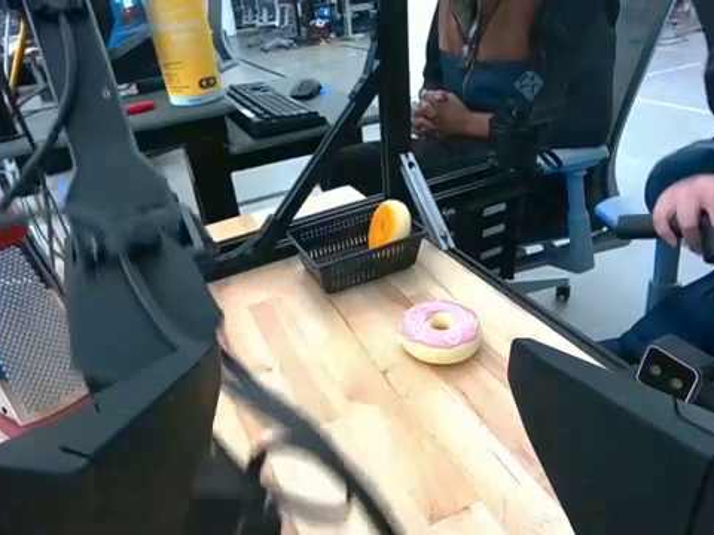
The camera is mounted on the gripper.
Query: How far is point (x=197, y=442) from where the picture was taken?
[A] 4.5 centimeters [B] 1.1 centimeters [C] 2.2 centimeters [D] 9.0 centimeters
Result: D
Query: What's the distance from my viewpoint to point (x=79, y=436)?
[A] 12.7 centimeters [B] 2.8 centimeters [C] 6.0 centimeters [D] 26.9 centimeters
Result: C
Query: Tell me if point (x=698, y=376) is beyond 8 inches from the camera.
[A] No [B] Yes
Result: B
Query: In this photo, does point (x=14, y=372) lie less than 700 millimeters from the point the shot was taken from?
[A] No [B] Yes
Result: B
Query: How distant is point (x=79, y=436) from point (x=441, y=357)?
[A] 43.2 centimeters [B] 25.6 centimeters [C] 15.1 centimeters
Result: A
